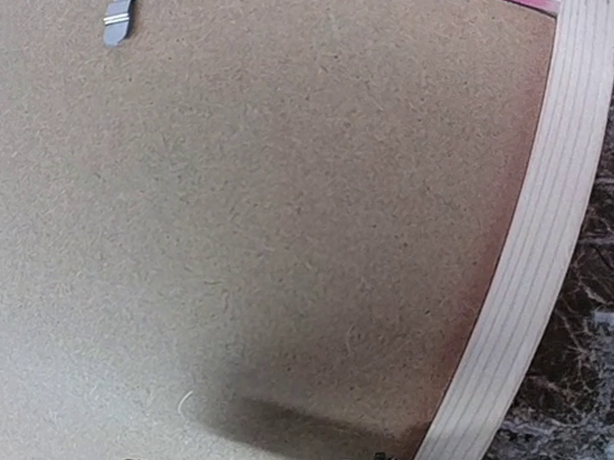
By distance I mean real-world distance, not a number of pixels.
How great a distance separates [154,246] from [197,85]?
49 millimetres

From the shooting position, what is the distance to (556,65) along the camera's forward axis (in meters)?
0.105

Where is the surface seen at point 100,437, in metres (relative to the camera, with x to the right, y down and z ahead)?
(-0.067, 0.068, 0.124)

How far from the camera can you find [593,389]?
9.2cm

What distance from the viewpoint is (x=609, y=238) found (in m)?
0.093

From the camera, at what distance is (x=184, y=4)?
12.7 centimetres

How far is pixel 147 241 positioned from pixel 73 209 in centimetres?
3.1

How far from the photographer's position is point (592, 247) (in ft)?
0.311

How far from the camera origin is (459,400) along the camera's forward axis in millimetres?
103

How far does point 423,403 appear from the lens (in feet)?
0.346

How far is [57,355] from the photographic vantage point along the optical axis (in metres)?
0.129

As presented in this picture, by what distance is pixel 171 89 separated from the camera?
0.413ft

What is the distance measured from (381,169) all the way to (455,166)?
0.019m

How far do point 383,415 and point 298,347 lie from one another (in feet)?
0.094

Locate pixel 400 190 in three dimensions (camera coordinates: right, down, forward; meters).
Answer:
(0.024, -0.010, 0.111)

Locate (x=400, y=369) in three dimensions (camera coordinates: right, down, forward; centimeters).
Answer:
(2.4, 3.5, 10.8)

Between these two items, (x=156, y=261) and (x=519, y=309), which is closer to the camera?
(x=519, y=309)

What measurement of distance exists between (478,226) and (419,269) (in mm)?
19

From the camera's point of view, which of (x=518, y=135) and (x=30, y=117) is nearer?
(x=518, y=135)

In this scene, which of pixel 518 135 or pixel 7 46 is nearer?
pixel 518 135

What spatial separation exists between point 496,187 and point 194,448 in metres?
0.111
